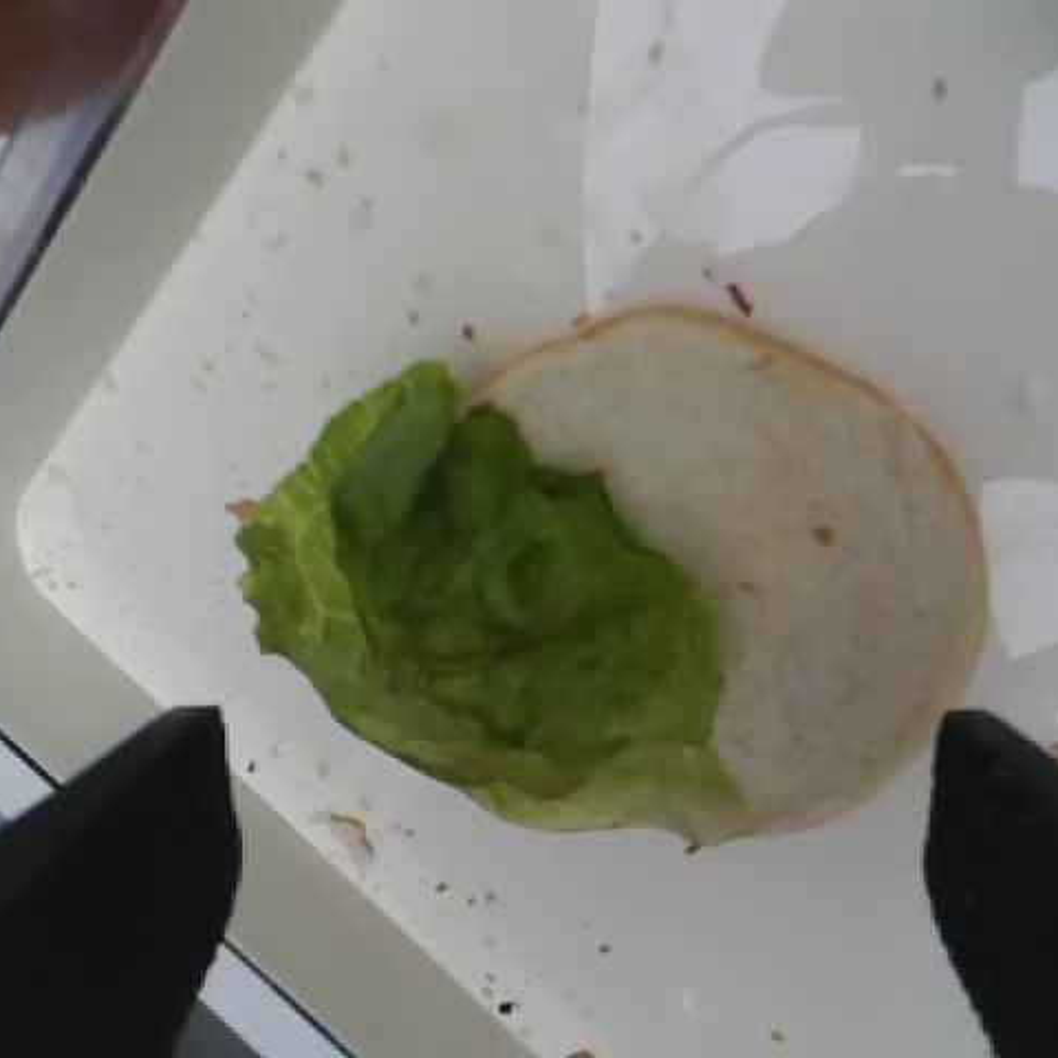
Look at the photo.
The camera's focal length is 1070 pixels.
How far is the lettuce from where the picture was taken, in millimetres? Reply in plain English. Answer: Approximately 160 mm.
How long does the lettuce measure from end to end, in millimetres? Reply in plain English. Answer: I make the lettuce about 91 mm.
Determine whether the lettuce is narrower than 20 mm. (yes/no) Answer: no
